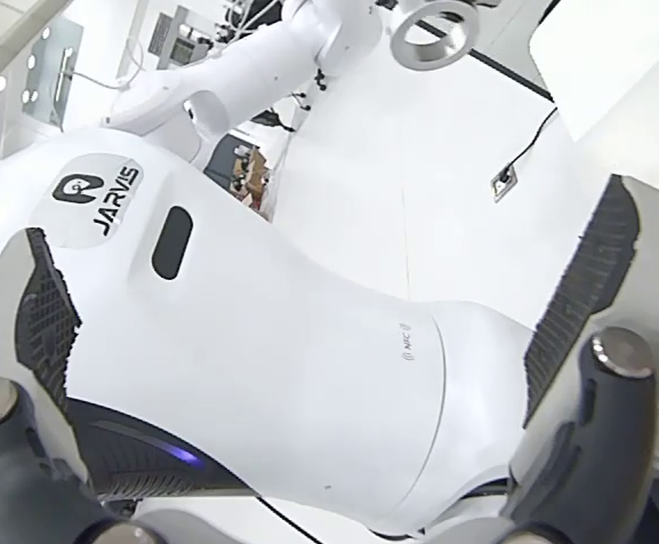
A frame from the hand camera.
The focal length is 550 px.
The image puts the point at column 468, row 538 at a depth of sixty-five millimetres.
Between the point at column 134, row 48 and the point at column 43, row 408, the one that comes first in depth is the point at column 43, row 408.
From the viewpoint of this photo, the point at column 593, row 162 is six hundred twenty-nine millimetres away.
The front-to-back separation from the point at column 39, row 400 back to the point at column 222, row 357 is three hundred nineteen millimetres.
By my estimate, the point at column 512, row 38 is one thousand seventeen millimetres from the camera.
